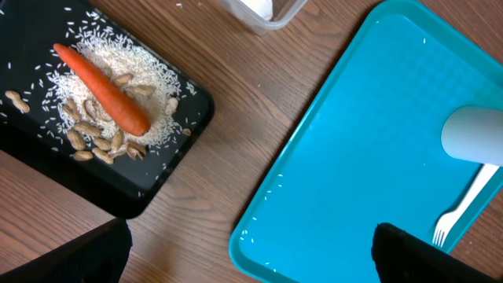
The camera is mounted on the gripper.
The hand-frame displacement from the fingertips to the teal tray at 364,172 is 155 millimetres right, 121 millimetres down and 228 millimetres forward.
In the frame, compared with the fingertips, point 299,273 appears lower.
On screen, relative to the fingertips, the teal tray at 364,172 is higher.
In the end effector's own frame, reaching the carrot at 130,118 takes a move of 134 millimetres left, 27 millimetres down and 191 millimetres forward.
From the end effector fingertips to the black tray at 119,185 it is 290 millimetres.
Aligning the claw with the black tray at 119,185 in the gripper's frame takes 172 millimetres left and 123 millimetres down.
